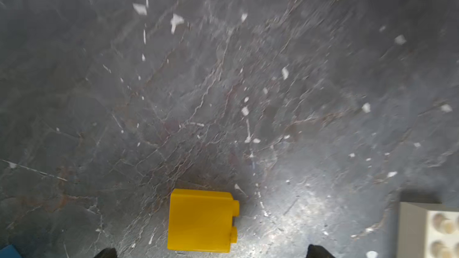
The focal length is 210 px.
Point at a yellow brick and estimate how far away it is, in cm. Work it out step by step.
Position in the image: (202, 221)
Endpoints: (168, 219), (233, 223)
Apparent size = √((233 - 168)² + (223 - 219)²) = 65 px
True size ≈ 3.8 cm
Distance from the camera = focal length · true size / apparent size = 210 · 3.8 / 65 = 12.3 cm
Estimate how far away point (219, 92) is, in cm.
13.7
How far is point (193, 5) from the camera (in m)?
0.136
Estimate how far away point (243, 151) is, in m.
0.139
